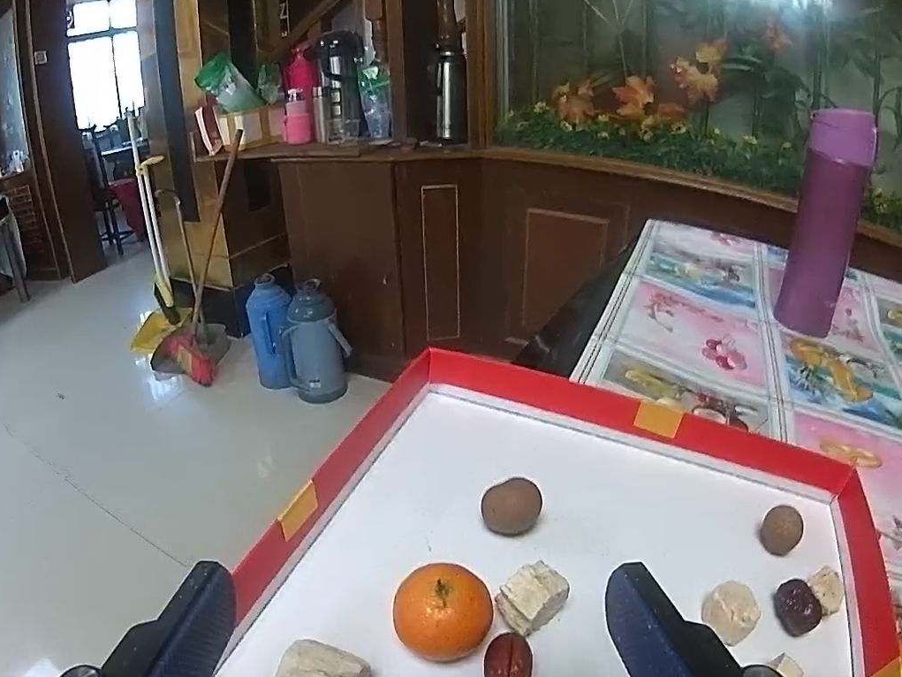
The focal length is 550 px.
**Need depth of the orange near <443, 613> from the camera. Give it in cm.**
It's about 17.1 centimeters away.

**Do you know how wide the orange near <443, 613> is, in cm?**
3.4 centimeters, roughly.

